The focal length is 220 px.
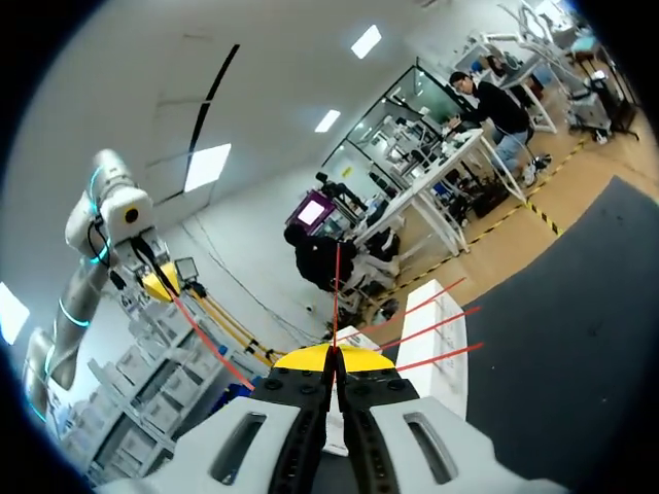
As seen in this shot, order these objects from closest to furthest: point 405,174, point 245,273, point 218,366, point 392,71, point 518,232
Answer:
point 518,232 → point 218,366 → point 245,273 → point 405,174 → point 392,71

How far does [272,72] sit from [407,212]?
11.608 ft

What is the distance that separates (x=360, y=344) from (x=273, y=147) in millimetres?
3628

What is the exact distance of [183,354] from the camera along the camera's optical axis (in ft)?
4.17

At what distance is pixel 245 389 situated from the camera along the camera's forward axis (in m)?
1.46

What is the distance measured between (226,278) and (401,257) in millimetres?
2146

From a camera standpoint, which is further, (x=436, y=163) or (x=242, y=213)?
(x=242, y=213)

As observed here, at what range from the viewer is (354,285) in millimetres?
2055

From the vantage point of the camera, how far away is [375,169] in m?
5.44

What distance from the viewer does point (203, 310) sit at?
1702 mm

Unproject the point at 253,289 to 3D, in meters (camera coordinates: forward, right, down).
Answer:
(2.643, -1.049, 0.487)

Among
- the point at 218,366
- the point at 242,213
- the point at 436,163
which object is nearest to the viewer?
the point at 218,366

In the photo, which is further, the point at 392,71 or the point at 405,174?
the point at 392,71

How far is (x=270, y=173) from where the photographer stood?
408.3 cm

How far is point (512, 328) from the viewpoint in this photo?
23.6 cm

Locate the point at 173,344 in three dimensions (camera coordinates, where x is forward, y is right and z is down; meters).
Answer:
(1.274, -1.303, 0.744)

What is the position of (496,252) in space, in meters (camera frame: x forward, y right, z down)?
(1.335, 1.243, 0.005)

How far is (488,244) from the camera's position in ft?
4.85

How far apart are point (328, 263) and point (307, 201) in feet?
3.12

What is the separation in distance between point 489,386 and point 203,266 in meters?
2.84

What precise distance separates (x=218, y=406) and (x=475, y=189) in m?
3.66

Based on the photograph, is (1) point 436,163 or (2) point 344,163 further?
(2) point 344,163

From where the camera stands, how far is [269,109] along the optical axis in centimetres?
225.6
